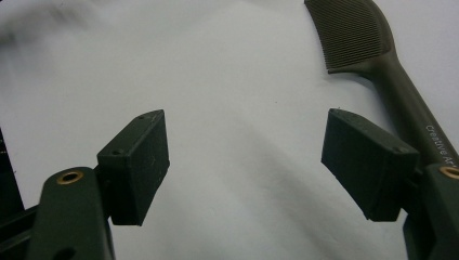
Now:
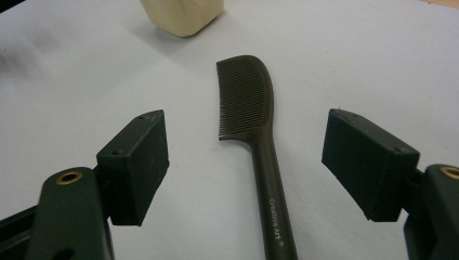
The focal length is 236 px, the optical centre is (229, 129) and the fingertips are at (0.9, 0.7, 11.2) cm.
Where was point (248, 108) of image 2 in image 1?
[358, 40]
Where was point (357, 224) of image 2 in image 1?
out of view
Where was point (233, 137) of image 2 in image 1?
[346, 69]
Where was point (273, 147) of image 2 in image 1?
[405, 74]
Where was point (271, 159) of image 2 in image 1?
[408, 87]
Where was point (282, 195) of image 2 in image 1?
[436, 123]
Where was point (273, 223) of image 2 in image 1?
[440, 151]
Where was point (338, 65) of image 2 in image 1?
out of view
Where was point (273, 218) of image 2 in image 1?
[437, 145]
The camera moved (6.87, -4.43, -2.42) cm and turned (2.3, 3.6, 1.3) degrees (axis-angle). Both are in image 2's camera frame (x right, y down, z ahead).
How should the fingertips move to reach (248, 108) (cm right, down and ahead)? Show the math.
Same point in image 1: (358, 40)
Lens distortion: small
Without the rotation = (358, 40) rotated by (-2.3, -3.6, -1.3) degrees = (336, 51)
Disparity in x = 336 - 248 = 88 px
Pixels from centre = 336 - 229 = 107 px
Depth = (focal length * move right - pixels from centre * move ahead) / disparity = (236 * 6.87 - 107 * (-2.42)) / 88 = (1621.32 - (-258.94)) / 88 = 1880.26 / 88 = 21.4 cm
Right of the camera = (x - centre x) * depth / focal length = (248 - 229) * 21.4 / 236 = 1.7 cm
Down from the camera = (y - centre y) * depth / focal length = (108 - 129) * 21.4 / 236 = -1.9 cm
Offset = (right, down, depth) - fingertips = (1.7, -1.9, 21.4) - (0.9, 0.7, 11.2) = (0.8, -2.6, 10.2) cm
If I closed now, would that point be between the fingertips? no
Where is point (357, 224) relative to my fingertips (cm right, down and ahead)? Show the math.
Same point in image 1: out of view, so can't triangulate
Depth ≈ 15.0 cm
Right of the camera ≈ 8.3 cm
Down from the camera ≈ 6.1 cm
Offset = (right, down, depth) - fingertips = (8.3, 6.1, 15.0) - (0.9, 0.7, 11.2) = (7.4, 5.4, 3.8) cm
If I closed now, would that point be between the fingertips? no
